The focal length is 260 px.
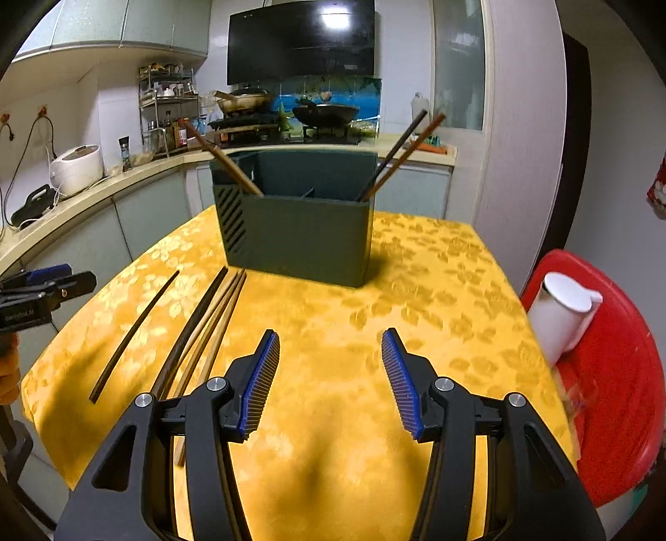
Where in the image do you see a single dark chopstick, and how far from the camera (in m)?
(129,337), 0.233 m

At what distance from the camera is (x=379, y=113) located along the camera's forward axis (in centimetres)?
124.8

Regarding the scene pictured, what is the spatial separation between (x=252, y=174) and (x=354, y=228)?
15.2 centimetres

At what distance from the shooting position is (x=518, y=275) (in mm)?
769

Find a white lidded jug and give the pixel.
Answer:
(562, 312)

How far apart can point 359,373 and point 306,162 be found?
24.7 cm

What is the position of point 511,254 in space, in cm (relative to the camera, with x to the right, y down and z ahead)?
(63.3, -6.3, 73.2)

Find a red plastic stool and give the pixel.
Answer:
[616,391]

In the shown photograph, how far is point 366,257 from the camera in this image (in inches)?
12.45

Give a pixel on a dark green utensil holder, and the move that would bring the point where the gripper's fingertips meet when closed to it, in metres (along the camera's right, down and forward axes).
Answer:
[299, 237], offset (-0.038, -0.079, 0.179)

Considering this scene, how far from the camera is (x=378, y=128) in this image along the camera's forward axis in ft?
4.26

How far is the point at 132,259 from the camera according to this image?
2.555 feet

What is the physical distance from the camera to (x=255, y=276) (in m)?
0.35

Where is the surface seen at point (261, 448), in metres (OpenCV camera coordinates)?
(-0.052, 0.134, 0.157)

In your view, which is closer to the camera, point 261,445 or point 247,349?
point 261,445

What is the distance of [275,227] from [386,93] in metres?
1.35

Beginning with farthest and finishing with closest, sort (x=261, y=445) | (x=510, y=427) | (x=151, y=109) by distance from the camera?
1. (x=151, y=109)
2. (x=261, y=445)
3. (x=510, y=427)

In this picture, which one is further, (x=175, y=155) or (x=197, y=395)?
(x=175, y=155)

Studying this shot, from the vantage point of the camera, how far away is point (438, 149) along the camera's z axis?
35.26 inches

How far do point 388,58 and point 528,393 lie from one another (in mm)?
1592

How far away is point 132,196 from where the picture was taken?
28.54 inches
